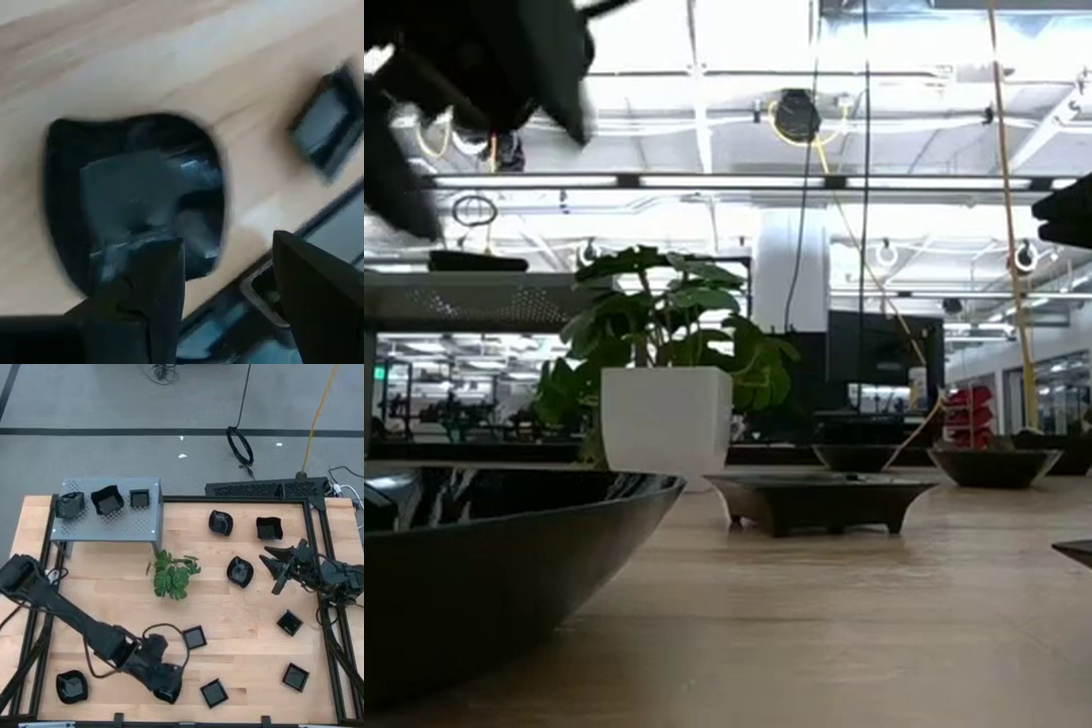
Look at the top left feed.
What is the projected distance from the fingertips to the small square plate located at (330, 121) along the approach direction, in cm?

approximately 11.6cm

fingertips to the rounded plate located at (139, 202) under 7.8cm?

yes

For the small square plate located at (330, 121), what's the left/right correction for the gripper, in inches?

right 3.0in

